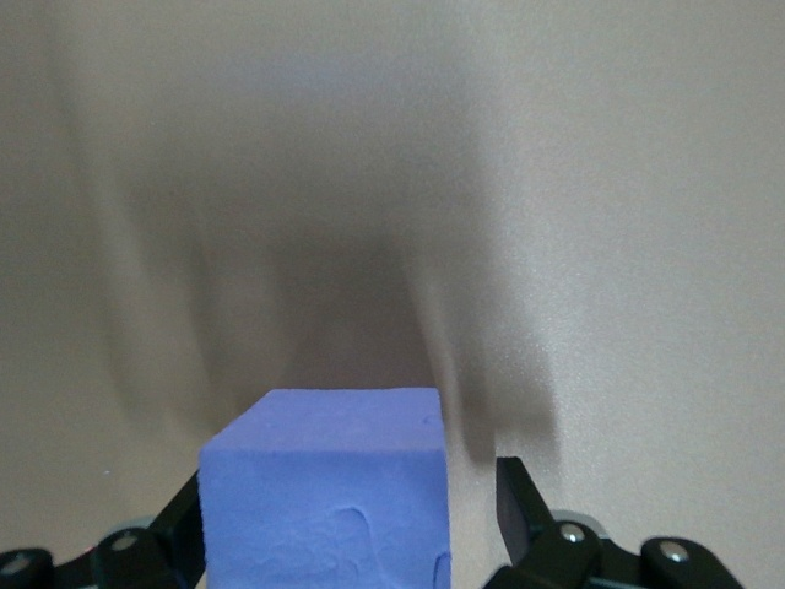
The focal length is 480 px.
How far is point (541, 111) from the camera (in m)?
0.155
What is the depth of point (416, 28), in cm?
15.6
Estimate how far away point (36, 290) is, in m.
0.171
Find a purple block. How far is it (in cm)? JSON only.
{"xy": [323, 485], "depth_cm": 10.8}
